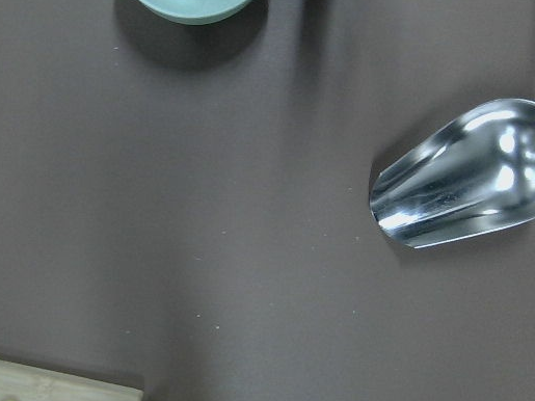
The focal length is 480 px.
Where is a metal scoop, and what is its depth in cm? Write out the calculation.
Pixel: (462, 185)
Endpoints: (445, 126), (472, 235)
Apparent size = √((472 − 445)² + (235 − 126)²) = 112 px
Real size ≈ 9.1 cm
Depth = focal length × real size ÷ apparent size = 480 × 9.1 ÷ 112 = 39.0 cm
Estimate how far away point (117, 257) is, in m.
0.43
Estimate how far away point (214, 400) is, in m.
0.42
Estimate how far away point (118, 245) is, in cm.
42.7
